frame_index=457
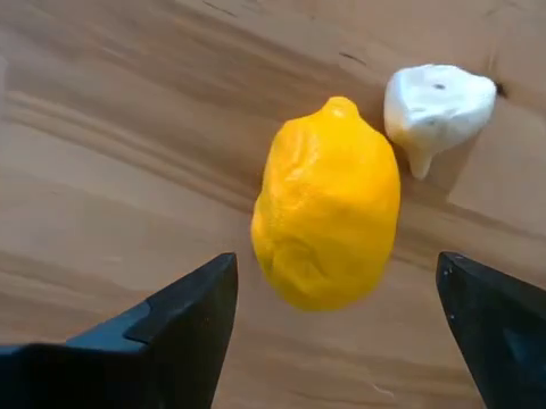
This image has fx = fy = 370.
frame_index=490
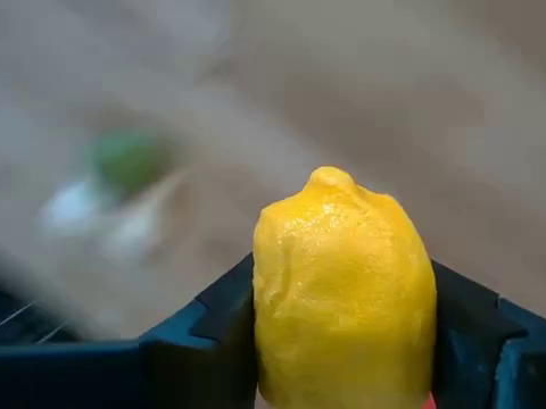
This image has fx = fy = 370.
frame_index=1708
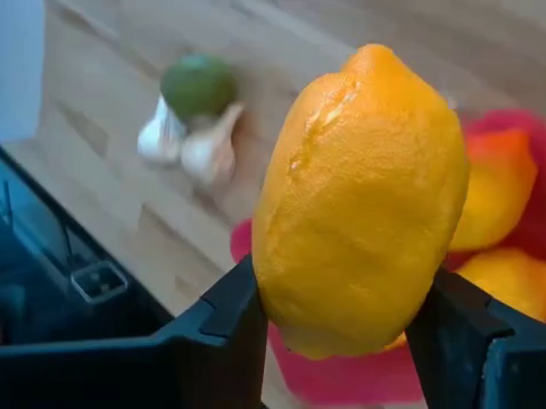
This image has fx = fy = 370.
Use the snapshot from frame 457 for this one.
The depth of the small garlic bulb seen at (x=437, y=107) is 0.110 metres.
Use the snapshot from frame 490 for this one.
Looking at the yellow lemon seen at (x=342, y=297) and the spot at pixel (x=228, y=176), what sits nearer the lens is the yellow lemon seen at (x=342, y=297).
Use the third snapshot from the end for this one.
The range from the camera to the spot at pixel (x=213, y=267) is 0.092 metres.
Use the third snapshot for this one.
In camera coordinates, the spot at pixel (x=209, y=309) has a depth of 0.069 metres.
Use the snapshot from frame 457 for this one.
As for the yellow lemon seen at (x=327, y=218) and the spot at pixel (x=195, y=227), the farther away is the spot at pixel (x=195, y=227).
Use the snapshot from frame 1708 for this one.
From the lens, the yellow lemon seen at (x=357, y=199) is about 0.070 metres away.
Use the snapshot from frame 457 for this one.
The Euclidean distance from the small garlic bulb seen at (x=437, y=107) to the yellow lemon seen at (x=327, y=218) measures 0.051 metres.
